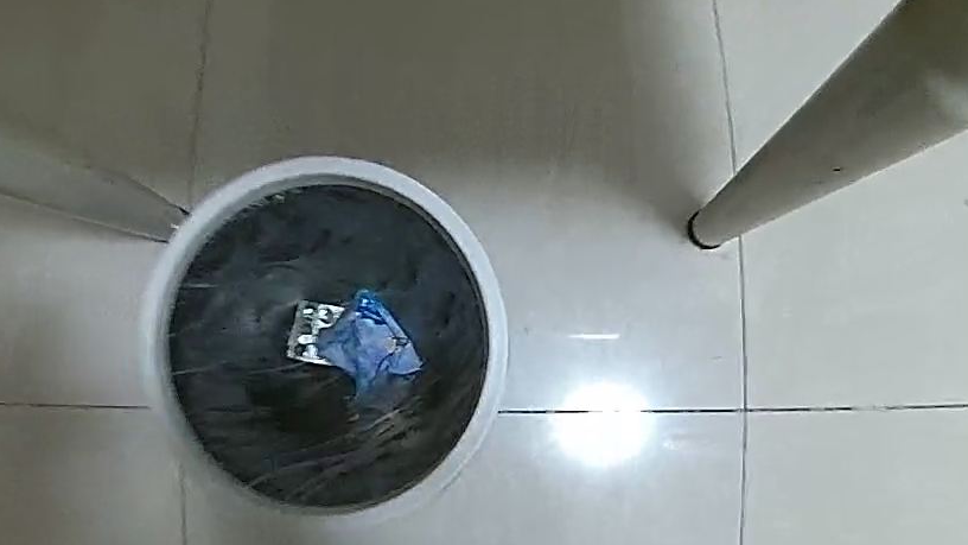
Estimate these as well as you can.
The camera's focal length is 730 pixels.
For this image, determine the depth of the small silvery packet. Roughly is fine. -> About 66 cm.
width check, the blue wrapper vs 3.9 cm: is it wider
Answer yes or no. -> Yes.
